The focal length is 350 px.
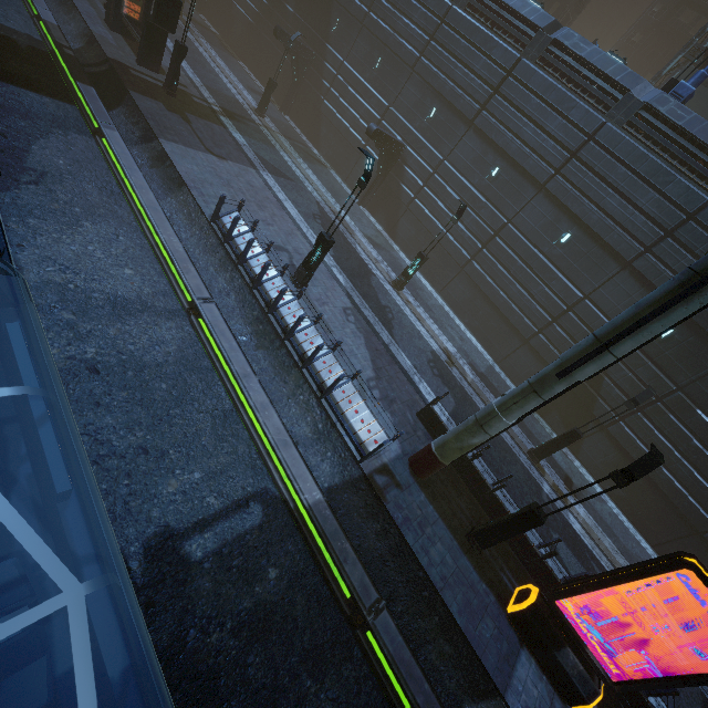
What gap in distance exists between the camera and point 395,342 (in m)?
16.4

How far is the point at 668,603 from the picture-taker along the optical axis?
15.8 m

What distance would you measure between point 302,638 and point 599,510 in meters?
16.5

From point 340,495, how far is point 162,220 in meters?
11.4

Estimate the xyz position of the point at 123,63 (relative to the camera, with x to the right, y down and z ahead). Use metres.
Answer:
(-11.94, -15.03, 18.33)

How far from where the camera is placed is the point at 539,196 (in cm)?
1955

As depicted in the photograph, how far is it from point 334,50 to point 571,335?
2703cm

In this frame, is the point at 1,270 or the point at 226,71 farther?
the point at 226,71

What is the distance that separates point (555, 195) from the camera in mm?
18875

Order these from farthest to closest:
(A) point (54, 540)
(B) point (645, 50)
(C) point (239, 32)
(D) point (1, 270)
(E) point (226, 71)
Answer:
(B) point (645, 50) > (C) point (239, 32) > (E) point (226, 71) > (D) point (1, 270) > (A) point (54, 540)

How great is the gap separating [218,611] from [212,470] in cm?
300

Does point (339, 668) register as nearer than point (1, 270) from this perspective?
No

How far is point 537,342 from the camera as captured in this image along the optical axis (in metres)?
20.4

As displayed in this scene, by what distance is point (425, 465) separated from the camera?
1112cm

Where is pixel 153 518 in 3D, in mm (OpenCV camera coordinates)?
(-4334, 3546, 7641)

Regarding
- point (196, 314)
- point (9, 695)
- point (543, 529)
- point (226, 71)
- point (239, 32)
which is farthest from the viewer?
point (239, 32)

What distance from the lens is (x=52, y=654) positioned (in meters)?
3.31

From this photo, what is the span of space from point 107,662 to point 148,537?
501cm

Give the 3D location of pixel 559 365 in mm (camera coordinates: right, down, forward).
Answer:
(4941, 280, 8523)

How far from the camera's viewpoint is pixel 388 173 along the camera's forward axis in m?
24.9

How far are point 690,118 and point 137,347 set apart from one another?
963 inches

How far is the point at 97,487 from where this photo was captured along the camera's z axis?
24.4ft

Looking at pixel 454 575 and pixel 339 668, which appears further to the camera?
pixel 454 575
